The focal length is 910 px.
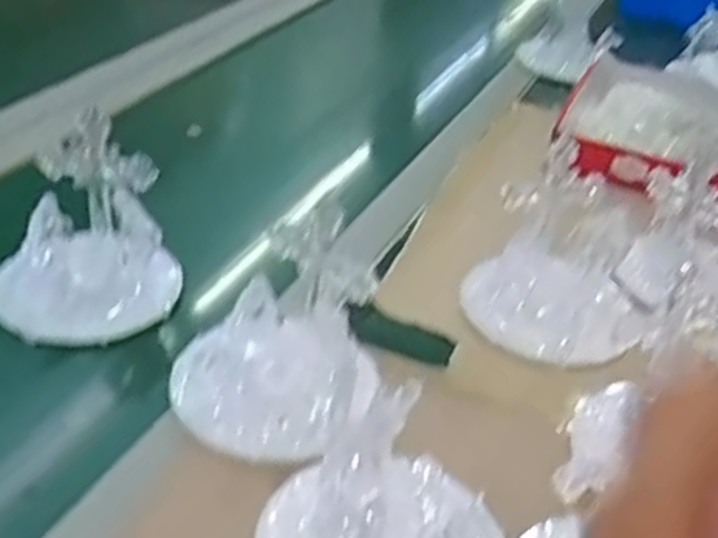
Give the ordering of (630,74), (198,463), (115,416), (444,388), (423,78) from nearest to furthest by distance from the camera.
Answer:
1. (198,463)
2. (444,388)
3. (115,416)
4. (630,74)
5. (423,78)

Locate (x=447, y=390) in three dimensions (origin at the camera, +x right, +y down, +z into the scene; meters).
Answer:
(0.059, 0.081, 0.608)

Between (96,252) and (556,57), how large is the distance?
0.700 m

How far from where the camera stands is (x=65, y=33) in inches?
59.19

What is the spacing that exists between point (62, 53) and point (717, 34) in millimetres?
1013

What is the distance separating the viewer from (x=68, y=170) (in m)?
0.668

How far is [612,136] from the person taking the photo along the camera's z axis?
95.9 centimetres

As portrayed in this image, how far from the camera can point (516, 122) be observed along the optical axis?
1.019 meters

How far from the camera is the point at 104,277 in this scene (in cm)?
66.6

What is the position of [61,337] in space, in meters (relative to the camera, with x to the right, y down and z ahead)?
(-0.204, 0.047, 0.632)

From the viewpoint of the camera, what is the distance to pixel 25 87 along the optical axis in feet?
4.990

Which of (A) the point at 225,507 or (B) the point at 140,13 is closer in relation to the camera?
(A) the point at 225,507

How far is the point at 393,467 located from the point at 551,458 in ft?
0.372

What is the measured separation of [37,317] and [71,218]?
0.083 meters

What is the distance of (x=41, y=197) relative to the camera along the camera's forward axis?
66.8cm

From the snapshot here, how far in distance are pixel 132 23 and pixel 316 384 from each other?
1128mm

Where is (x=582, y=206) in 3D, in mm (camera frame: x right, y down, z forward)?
(168, -47, 682)

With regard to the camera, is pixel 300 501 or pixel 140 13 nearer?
pixel 300 501

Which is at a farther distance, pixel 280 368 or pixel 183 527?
pixel 280 368

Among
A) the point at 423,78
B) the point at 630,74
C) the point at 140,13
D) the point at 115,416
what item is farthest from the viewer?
the point at 423,78

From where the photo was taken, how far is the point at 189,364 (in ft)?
1.910

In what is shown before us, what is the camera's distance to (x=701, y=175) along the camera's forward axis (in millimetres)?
673

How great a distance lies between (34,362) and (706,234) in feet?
1.670
